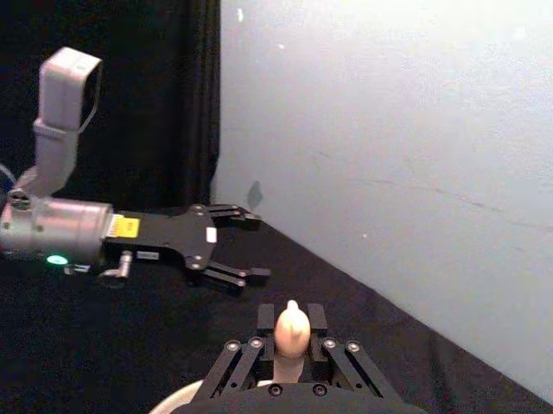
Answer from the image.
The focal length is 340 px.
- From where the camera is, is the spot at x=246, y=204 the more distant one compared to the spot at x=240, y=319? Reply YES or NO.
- YES.
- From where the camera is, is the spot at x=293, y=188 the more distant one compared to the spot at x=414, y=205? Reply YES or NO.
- YES.
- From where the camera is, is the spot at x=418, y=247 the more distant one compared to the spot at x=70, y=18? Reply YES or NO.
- NO.
